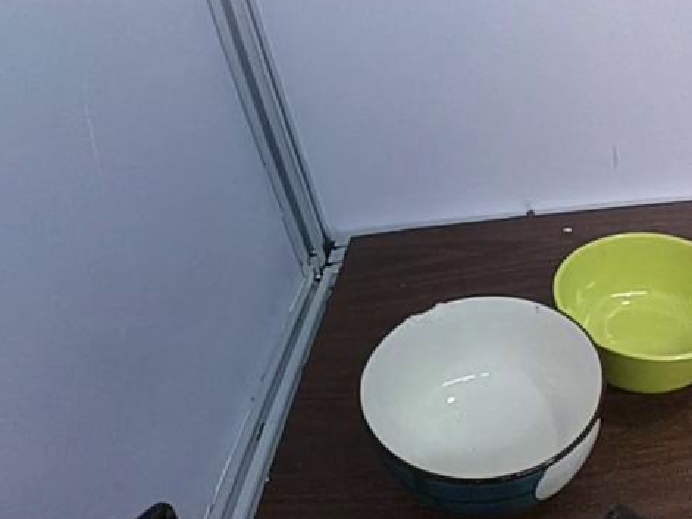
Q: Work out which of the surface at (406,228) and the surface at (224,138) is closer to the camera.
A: the surface at (224,138)
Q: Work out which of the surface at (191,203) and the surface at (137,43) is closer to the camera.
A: the surface at (137,43)
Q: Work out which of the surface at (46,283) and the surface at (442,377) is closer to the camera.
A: the surface at (46,283)
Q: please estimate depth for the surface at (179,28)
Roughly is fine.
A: 35 centimetres
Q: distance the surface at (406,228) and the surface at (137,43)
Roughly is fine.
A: 31 centimetres
